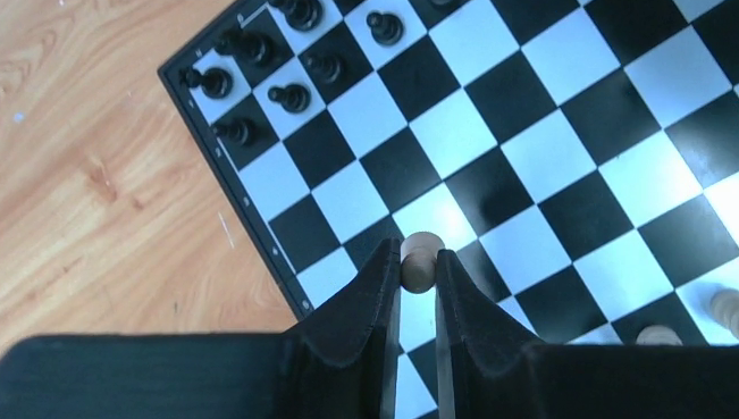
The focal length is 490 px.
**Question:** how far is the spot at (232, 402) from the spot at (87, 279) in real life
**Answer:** About 35.8 centimetres, straight-line.

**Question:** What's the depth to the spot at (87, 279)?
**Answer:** Around 34.3 centimetres.

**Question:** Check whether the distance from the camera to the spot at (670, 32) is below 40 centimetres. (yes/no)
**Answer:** Yes

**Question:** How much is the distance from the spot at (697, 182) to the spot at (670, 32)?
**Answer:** Somewhere around 6.5 centimetres.

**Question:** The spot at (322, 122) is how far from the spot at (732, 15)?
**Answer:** That's roughly 19.0 centimetres.

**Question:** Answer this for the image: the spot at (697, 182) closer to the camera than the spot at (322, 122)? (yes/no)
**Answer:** Yes

